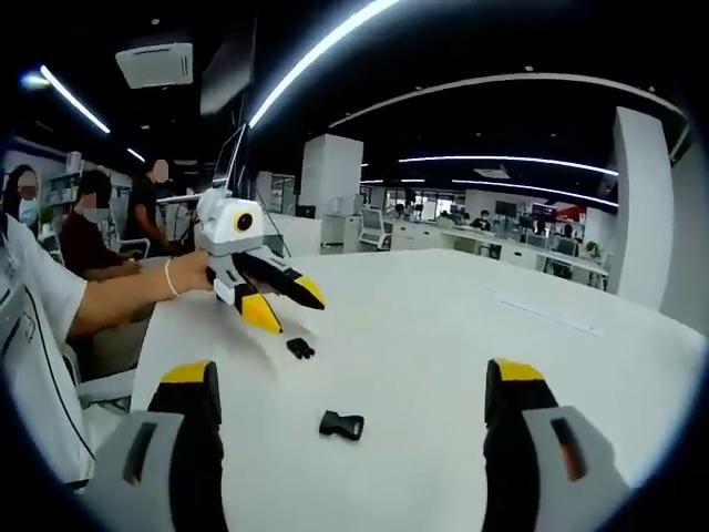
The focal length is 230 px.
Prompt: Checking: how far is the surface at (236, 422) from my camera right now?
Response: It's 12.4 centimeters away.

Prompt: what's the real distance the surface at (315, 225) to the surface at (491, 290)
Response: I get 193.9 centimeters.

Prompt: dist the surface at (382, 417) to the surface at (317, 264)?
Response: ~48.5 centimeters

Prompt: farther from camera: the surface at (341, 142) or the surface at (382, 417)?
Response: The surface at (341, 142) is more distant.

